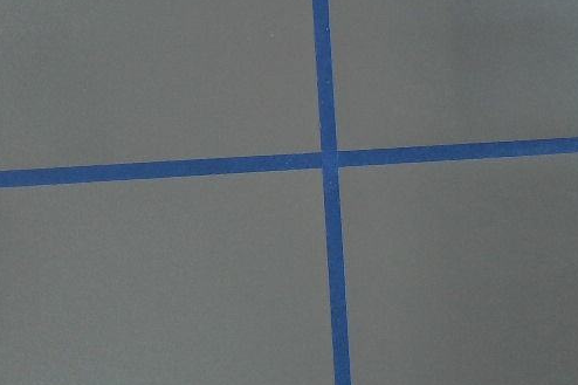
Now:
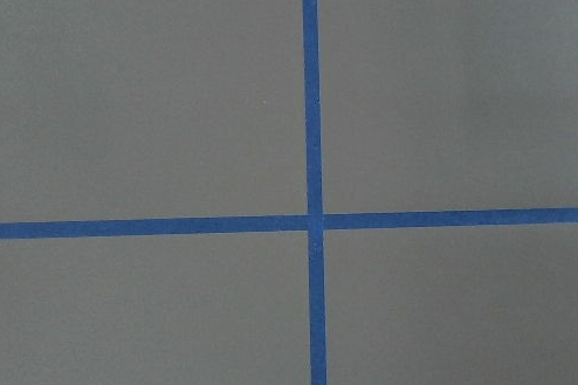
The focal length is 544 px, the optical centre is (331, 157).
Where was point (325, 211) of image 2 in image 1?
[340, 147]
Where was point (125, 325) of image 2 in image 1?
[138, 271]
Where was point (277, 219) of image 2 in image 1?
[290, 157]
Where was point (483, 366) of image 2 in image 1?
[506, 300]
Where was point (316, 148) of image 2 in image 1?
[327, 81]
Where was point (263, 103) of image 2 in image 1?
[270, 35]
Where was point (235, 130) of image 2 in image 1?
[241, 65]
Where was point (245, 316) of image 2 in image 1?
[260, 258]
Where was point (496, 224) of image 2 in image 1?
[517, 155]
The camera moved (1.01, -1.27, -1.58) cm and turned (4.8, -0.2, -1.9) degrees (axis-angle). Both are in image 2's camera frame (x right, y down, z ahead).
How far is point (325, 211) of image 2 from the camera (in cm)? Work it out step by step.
In image 1: (340, 147)
Lens distortion: small
Corrected for the turn = (340, 147) rotated by (-4.8, 0.2, 1.9) degrees = (341, 193)
Disparity in y = 193 - 211 = -18 px
Pixels from centre = 193 - 157 = 36 px
Depth = (focal length * move down - pixels from centre * move ahead) / disparity = (544 * (-1.27) - 36 * (-1.58)) / (-18) = (-690.88 - (-56.88)) / (-18) = -634 / (-18) = 35.2 cm
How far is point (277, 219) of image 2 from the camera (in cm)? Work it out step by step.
In image 1: (290, 157)
Lens distortion: small
Corrected for the turn = (290, 157) rotated by (-4.8, 0.2, 1.9) degrees = (291, 201)
Disparity in y = 201 - 219 = -18 px
Pixels from centre = 201 - 157 = 44 px
Depth = (focal length * move down - pixels from centre * move ahead) / disparity = (544 * (-1.27) - 44 * (-1.58)) / (-18) = (-690.88 - (-69.52)) / (-18) = -621.36 / (-18) = 34.5 cm
